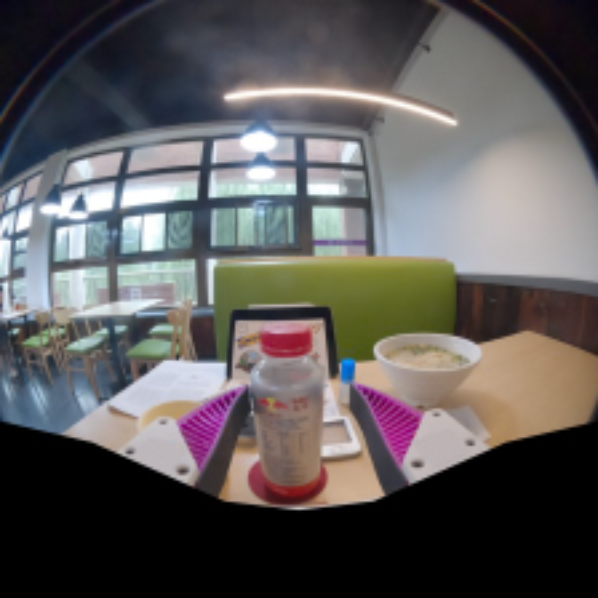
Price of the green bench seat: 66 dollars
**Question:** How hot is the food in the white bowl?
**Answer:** Can't tell from the photo.

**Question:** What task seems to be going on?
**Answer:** The gripper seems to be picking up or placing a bottle on a red coaster.

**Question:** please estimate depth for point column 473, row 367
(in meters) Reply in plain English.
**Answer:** Looking through the camera, point column 473, row 367 is about 0.26 metres away.

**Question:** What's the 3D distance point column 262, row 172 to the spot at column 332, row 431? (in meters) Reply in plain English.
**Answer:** A straight line from point column 262, row 172 to the spot at column 332, row 431 would be 2.35 metres long.

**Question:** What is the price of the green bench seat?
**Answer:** The green bench seat's price is 66 dollars.

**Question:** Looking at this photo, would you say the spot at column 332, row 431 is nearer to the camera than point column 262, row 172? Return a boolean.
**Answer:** true

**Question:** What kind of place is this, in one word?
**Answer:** Restaurant

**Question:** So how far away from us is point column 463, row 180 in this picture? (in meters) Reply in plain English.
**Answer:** The camera sees point column 463, row 180 at a depth of 1.12 metres.

